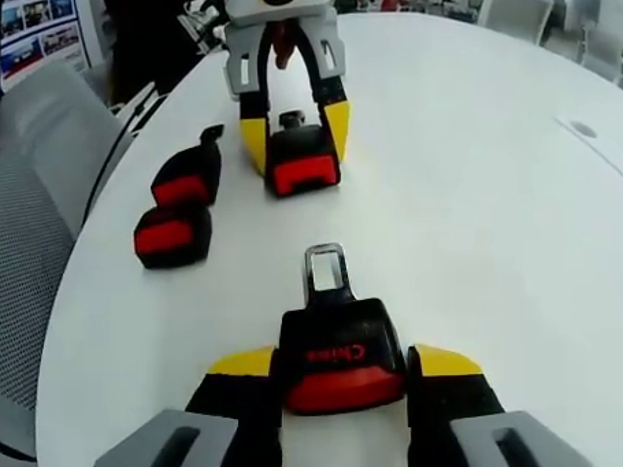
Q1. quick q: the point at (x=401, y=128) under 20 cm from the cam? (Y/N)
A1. N

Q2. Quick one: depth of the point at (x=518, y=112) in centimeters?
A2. 28.8

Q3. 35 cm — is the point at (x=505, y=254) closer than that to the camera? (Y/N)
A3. Y

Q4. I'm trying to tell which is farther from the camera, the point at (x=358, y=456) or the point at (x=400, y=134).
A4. point at (x=400, y=134)

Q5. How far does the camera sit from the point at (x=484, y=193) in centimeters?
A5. 19.9

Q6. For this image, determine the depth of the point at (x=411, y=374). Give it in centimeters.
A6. 9.4

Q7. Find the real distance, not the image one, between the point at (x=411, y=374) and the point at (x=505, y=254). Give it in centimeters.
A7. 11.6

